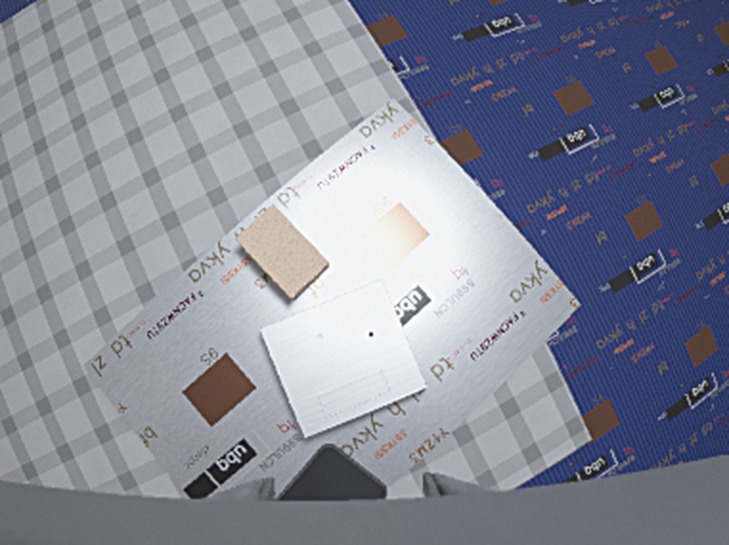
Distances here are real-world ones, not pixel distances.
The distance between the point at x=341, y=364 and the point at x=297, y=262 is 86 mm.
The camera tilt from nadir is 9°.
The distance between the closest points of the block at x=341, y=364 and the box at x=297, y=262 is 11 mm.
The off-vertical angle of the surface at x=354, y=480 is 89°.
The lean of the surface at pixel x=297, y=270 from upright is 90°.
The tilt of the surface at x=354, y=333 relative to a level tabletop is 0°.
